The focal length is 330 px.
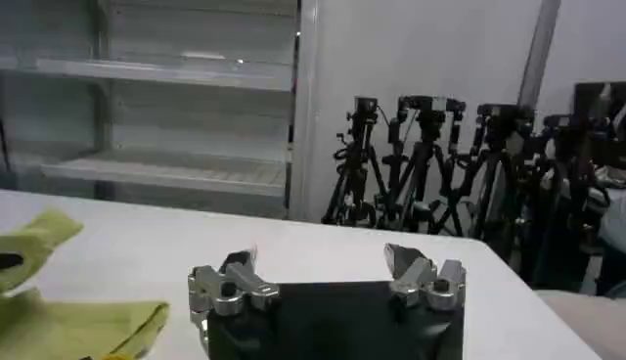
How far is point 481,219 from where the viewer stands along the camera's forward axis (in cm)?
119.6

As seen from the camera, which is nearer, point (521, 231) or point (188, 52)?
point (521, 231)

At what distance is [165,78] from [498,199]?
129.6 centimetres

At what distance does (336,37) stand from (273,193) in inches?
32.89

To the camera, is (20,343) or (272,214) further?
(272,214)

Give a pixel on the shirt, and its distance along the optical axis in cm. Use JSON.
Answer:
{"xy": [67, 314], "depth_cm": 36.0}

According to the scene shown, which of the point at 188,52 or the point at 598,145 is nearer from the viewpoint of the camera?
the point at 598,145

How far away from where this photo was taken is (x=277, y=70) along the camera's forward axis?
4.711 ft

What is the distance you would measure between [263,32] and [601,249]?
4.567 feet

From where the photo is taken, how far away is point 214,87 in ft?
4.705

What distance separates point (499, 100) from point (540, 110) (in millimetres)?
203

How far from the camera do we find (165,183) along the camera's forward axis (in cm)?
115.8

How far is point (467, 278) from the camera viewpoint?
515 mm

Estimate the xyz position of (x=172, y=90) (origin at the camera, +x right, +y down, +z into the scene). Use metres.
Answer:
(-0.646, -0.427, 1.442)

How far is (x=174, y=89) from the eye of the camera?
1441 millimetres

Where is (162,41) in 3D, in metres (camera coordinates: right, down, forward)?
(-0.681, -0.638, 1.420)

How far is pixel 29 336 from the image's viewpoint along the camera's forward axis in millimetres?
324

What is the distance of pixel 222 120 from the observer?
1.465m
